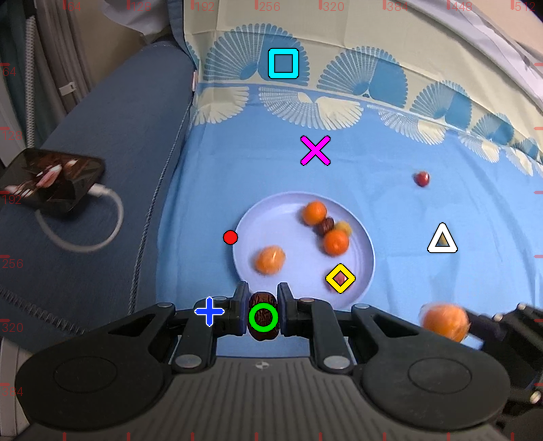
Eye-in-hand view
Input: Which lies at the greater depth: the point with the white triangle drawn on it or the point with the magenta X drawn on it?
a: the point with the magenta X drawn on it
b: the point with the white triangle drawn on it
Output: a
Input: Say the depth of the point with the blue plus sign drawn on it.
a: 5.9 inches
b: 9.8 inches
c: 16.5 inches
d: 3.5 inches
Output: d
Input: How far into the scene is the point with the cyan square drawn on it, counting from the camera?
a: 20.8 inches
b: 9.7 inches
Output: a
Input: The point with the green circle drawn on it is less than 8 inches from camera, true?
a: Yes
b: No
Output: a
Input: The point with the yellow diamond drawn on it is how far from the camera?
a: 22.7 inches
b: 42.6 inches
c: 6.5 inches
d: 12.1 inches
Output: d
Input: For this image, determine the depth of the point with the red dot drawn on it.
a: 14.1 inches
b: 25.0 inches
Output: a
